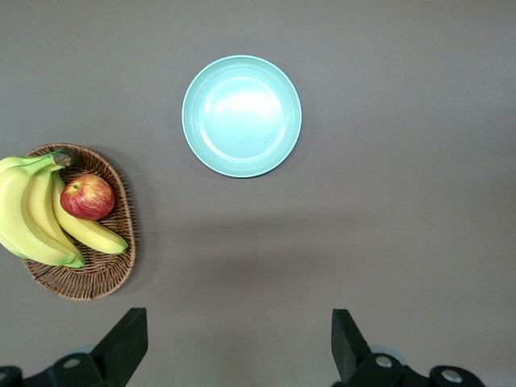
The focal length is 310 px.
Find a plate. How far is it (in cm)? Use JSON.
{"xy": [240, 104], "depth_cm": 52.9}
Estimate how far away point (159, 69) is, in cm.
52.8
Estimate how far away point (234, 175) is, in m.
0.537
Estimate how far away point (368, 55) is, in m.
0.524
